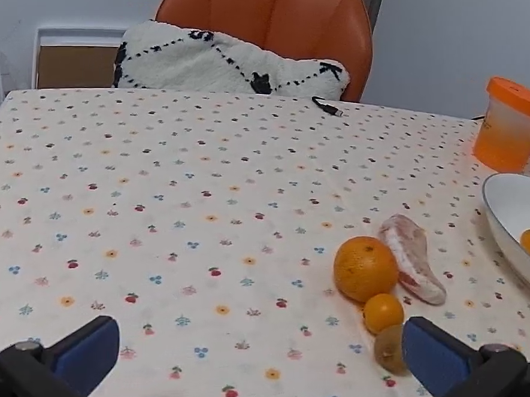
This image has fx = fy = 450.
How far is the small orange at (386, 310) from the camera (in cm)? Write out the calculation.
Real size: about 2.5 cm
Edges: (363, 320), (401, 304)
Size in the image = sqrt((401 - 363)^2 + (320 - 304)^2) = 41 px
Distance from the camera = focal length * real size / size in the image = 450 * 2.5 / 41 = 27.4 cm
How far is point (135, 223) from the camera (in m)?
0.305
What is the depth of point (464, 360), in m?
0.098
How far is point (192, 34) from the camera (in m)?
0.844
